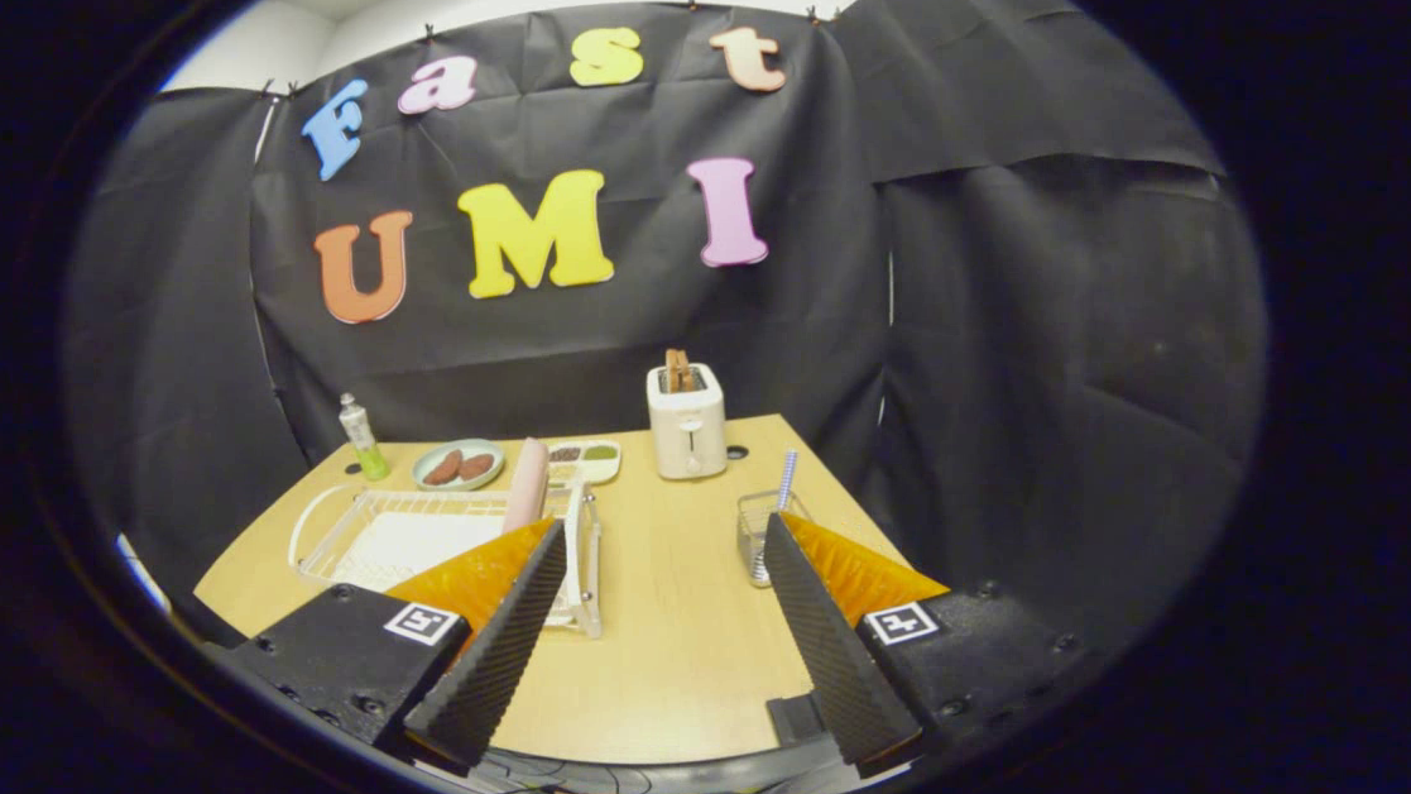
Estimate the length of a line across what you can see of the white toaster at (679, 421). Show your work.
Actual size: about 11.8 cm
Endpoints: (651, 425), (723, 417)
Size in pixels = sqrt((723 - 651)^2 + (425 - 417)^2) = 72 px
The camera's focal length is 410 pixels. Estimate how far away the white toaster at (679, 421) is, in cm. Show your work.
Depth = focal length * actual size / size in pixels = 410 * 11.8 / 72 = 67.2 cm
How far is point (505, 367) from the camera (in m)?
0.929
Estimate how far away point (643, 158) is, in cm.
85.1
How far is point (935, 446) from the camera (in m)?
0.827
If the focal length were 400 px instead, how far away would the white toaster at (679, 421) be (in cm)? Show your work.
Depth = focal length * actual size / size in pixels = 400 * 11.8 / 72 = 65.6 cm
